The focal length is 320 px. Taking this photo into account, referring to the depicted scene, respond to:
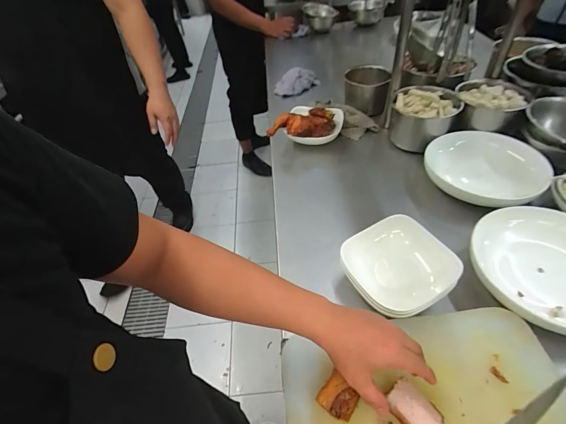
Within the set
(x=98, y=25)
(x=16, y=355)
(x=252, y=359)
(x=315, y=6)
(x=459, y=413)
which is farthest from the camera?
(x=315, y=6)

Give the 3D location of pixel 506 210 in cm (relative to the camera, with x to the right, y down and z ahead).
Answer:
(40.0, -0.3, 57.3)

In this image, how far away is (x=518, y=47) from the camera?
952mm

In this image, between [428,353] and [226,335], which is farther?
[226,335]

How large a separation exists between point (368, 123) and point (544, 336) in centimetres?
61.2

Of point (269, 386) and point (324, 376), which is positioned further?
point (269, 386)

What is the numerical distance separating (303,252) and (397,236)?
0.302 metres

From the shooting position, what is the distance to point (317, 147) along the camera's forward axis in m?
0.842

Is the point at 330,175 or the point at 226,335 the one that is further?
the point at 226,335

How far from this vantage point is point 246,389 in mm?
1194

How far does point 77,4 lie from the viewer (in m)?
0.887

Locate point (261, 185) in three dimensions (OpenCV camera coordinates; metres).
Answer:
(-0.126, -0.154, 1.877)

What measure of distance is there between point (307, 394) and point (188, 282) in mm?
216

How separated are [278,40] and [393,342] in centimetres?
142.3

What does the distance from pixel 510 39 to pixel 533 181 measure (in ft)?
1.243

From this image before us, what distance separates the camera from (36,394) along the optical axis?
155 mm

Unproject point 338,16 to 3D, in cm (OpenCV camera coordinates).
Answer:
(26.4, -93.4, 152.2)

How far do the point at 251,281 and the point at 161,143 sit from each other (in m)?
1.138

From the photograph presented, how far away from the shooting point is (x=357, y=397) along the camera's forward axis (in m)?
0.378

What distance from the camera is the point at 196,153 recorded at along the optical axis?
2256 mm

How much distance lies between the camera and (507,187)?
68.8 cm

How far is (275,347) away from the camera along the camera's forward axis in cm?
132.0

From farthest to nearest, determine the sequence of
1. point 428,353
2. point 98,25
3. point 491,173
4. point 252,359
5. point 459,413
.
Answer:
1. point 252,359
2. point 98,25
3. point 491,173
4. point 428,353
5. point 459,413
